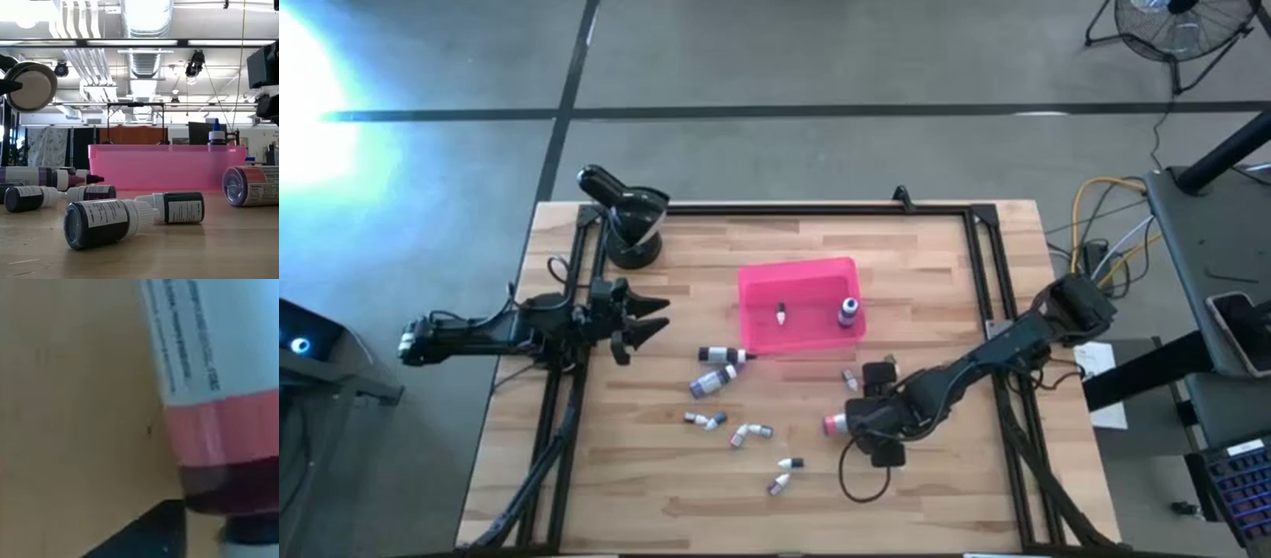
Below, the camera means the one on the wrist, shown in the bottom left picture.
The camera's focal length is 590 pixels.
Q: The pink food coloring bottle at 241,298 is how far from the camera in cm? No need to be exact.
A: 8
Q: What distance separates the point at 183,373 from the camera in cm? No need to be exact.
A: 9
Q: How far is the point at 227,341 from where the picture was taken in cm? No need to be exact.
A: 8
